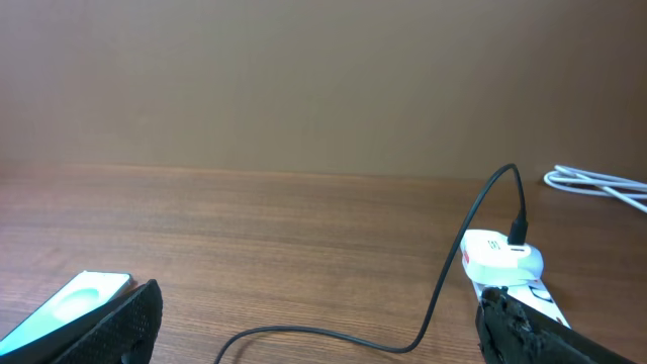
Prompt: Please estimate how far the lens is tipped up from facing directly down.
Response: 65 deg.

